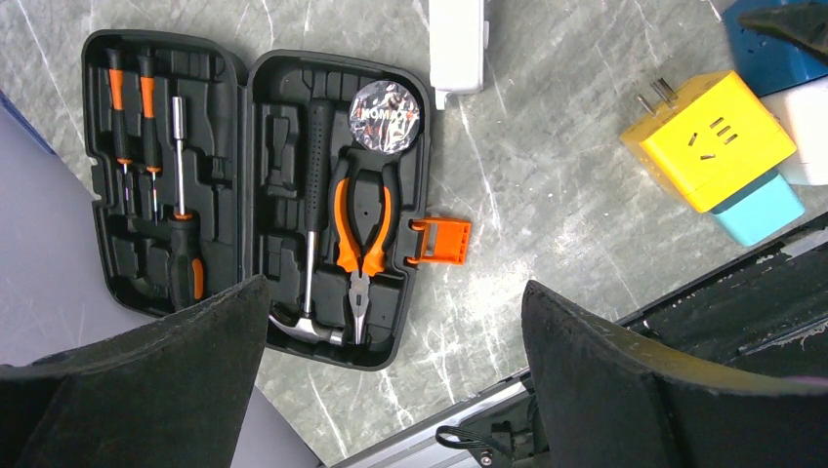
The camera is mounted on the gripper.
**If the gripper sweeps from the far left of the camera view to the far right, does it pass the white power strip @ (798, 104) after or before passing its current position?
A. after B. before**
A

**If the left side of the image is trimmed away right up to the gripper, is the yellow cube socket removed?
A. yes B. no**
B

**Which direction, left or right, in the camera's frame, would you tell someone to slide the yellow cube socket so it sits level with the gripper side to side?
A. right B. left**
B

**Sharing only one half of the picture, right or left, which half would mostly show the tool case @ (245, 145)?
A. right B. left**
B

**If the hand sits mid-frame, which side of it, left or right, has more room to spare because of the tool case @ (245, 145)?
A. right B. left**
A

